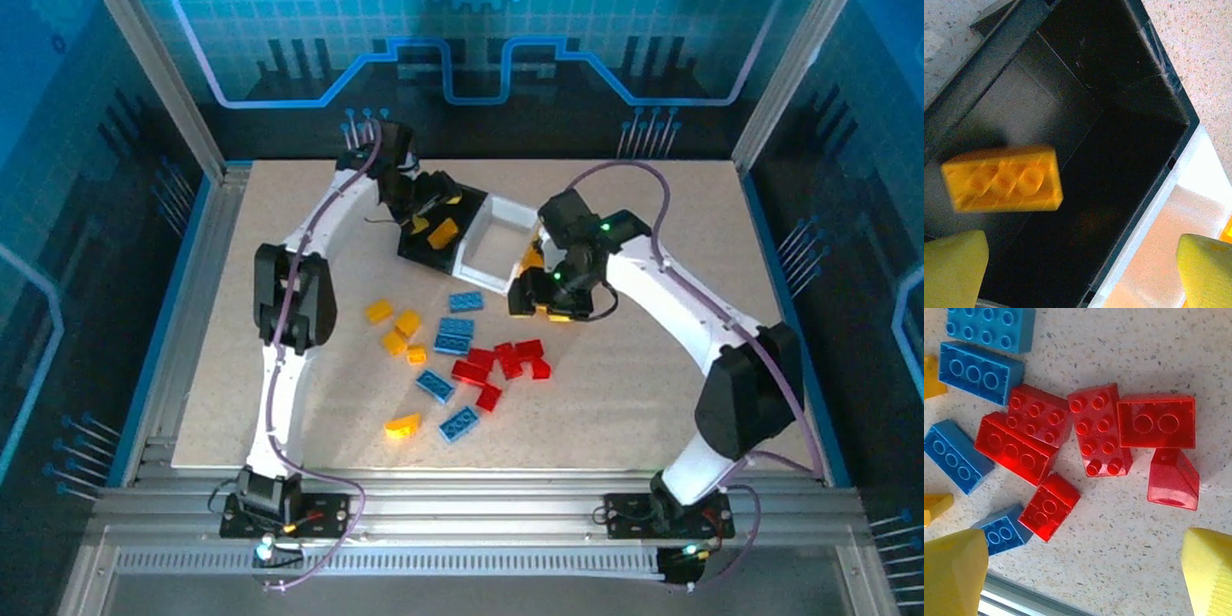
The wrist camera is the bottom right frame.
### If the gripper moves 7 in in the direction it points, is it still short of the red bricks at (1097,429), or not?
no

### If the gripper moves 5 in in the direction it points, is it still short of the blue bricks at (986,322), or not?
yes

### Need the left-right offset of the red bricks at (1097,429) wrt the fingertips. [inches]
right: 0.4 in

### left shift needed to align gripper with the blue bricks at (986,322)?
yes

